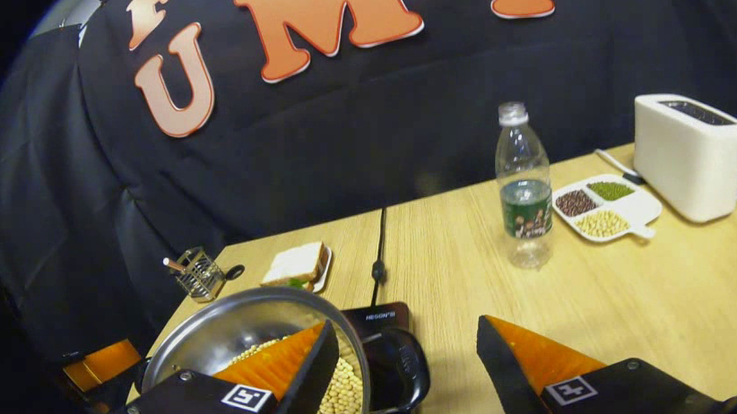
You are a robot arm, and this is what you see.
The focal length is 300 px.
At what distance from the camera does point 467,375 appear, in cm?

roughly 22.8 centimetres

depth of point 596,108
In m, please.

roughly 0.466 metres

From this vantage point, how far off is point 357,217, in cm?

roughly 61.6 centimetres

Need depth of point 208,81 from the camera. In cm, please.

roughly 51.6 centimetres

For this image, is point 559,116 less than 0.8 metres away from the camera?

yes

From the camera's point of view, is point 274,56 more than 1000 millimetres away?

no

